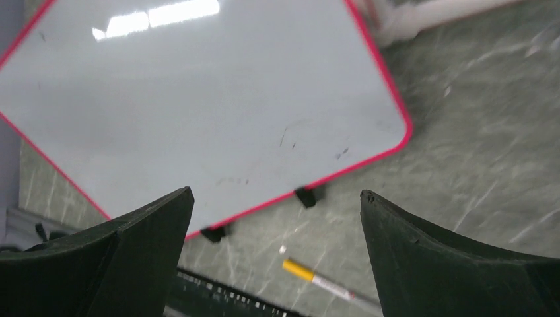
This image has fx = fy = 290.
to reach the marker do the jaws go right?
Options: Yes | No
Yes
Tell me whether the jaws would still fall short of the marker once pushed 0.78 inches along their axis.
Options: Yes | No
Yes
